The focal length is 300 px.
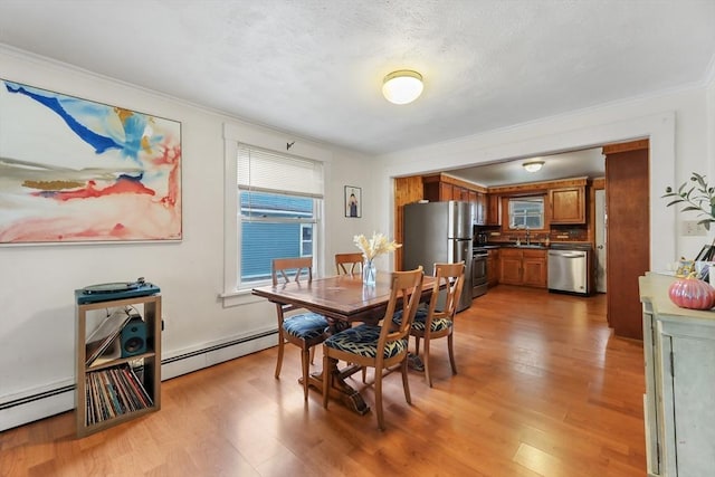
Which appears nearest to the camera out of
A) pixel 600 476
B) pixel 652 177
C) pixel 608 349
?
pixel 600 476

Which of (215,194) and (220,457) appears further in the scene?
(215,194)

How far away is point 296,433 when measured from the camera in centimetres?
175

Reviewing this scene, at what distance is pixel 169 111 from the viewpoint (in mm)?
2482

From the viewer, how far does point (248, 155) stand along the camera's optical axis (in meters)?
3.03

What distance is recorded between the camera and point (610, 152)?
3348 mm

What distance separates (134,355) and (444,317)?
2238 millimetres

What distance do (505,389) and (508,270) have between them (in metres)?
4.92

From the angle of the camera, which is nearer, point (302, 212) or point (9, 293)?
point (9, 293)

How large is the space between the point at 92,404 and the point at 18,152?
1631mm

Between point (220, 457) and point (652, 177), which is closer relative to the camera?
point (220, 457)

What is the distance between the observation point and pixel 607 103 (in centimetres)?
254

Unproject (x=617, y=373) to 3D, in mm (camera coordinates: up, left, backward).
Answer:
(-1121, -2154, -2475)

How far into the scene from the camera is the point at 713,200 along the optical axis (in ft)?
4.02

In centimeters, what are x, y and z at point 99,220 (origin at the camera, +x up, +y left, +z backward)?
(13, 185, -214)

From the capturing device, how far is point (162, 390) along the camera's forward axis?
90.0 inches

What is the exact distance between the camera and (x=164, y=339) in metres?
2.47

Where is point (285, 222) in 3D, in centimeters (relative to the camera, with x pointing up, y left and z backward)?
(18, 82, -339)

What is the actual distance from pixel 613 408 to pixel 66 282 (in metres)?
3.80

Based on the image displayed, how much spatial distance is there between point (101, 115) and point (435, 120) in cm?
275

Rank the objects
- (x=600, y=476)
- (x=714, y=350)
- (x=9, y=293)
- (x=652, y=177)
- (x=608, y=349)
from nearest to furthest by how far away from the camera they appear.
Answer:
(x=714, y=350)
(x=600, y=476)
(x=9, y=293)
(x=652, y=177)
(x=608, y=349)

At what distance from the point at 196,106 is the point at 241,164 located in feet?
2.01

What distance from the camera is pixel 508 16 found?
5.02 ft
